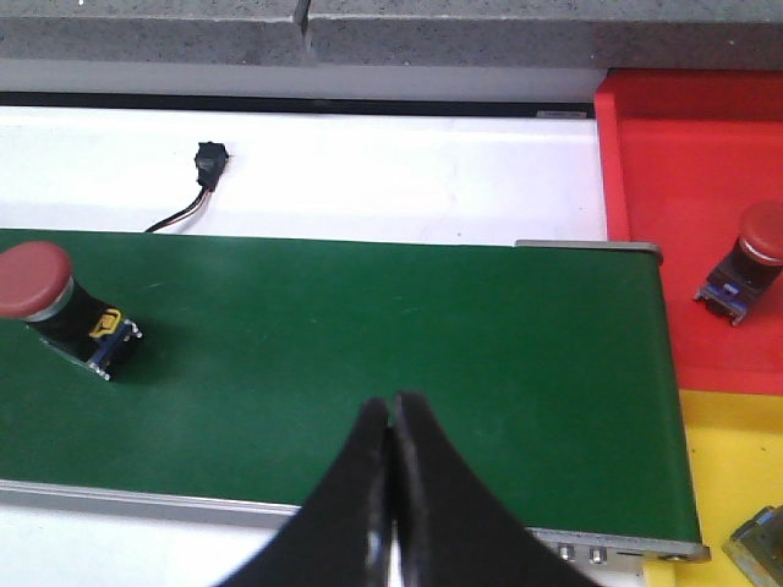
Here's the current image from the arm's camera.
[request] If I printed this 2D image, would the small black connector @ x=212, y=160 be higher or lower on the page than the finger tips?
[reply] The small black connector @ x=212, y=160 is higher in the 2D image.
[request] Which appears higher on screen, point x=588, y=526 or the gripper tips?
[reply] The gripper tips are higher in the frame.
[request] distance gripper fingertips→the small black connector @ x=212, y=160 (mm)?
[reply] That's about 396 millimeters.
